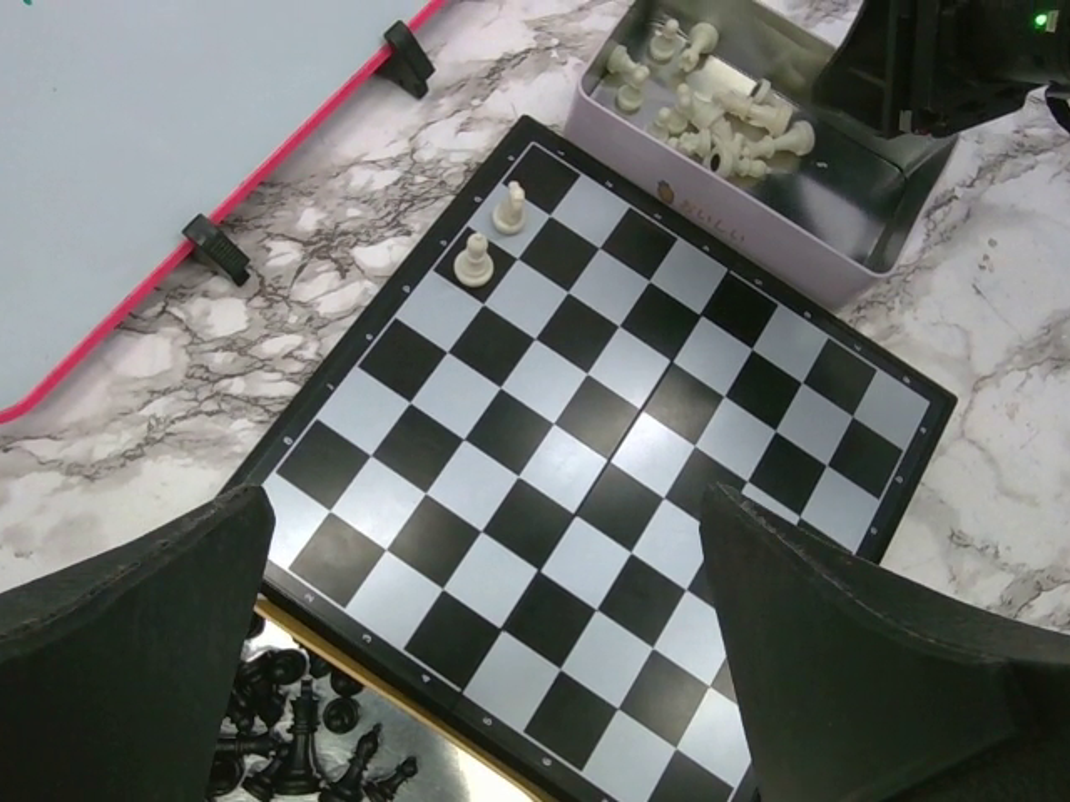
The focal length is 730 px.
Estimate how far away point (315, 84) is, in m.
0.364
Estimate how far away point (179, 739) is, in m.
0.108
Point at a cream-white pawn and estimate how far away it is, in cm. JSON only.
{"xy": [473, 266], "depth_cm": 36.0}
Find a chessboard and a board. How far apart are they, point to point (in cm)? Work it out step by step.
Chessboard: at (499, 446), depth ≈ 35.1 cm
Board: at (30, 129), depth ≈ 29.2 cm
Gap in the image plane ≈ 23.1 cm
Depth gap = 35.1 − 29.2 = 5.9 cm
Total distance = √(gap in the image plane² + depth gap²) = √(23.1² + 5.9²) = 23.8 cm
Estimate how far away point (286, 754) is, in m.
0.313
